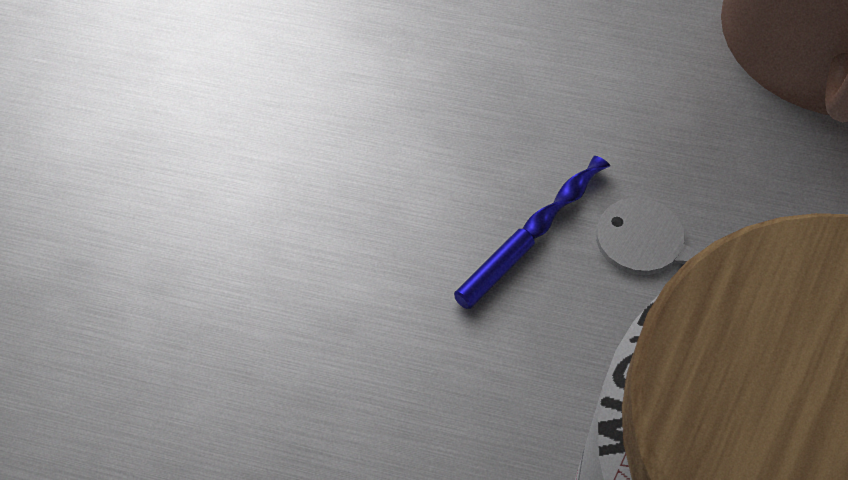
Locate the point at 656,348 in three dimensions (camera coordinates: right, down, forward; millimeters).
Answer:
(41, 19, 187)

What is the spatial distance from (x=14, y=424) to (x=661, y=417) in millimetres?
214

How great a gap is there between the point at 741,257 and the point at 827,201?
0.579 feet

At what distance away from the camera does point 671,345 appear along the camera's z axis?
18.8 centimetres

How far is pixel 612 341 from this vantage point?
0.330 m

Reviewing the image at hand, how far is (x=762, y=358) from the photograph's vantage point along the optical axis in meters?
0.186

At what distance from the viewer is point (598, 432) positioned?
20.0cm

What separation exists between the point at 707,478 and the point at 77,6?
320mm

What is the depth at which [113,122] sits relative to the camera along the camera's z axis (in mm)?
378

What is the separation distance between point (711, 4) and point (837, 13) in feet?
0.232

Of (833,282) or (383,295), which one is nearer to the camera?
(833,282)

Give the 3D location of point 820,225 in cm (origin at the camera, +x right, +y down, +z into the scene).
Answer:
(7.4, -0.3, 20.0)

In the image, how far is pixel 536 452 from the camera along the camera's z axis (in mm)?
311

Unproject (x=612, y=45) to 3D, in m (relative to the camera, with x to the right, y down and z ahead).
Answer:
(0.069, -0.071, 0.394)

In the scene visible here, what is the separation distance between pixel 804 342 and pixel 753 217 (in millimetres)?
172

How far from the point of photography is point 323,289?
341 mm

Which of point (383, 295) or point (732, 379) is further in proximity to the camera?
point (383, 295)

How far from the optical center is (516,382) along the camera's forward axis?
323mm

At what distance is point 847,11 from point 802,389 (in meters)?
0.194

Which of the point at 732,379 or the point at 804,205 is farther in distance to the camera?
the point at 804,205

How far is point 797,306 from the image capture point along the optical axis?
7.53 inches
